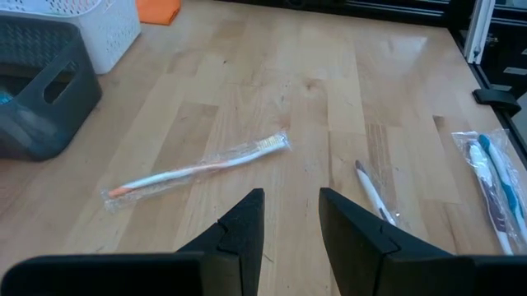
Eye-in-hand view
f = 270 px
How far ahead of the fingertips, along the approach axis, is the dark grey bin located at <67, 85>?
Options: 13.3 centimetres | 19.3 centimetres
19.3 centimetres

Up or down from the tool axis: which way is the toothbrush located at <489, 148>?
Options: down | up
down

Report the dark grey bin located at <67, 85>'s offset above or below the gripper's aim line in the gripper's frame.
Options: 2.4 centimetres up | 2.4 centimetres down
2.4 centimetres up

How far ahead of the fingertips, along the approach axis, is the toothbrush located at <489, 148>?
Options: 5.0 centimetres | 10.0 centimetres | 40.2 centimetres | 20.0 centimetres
20.0 centimetres

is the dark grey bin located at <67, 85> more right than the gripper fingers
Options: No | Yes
No

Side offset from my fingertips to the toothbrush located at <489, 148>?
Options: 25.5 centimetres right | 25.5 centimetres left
25.5 centimetres right

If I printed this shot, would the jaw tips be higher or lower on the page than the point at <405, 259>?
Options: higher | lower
higher

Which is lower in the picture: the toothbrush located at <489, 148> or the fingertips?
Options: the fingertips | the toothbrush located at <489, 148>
the fingertips

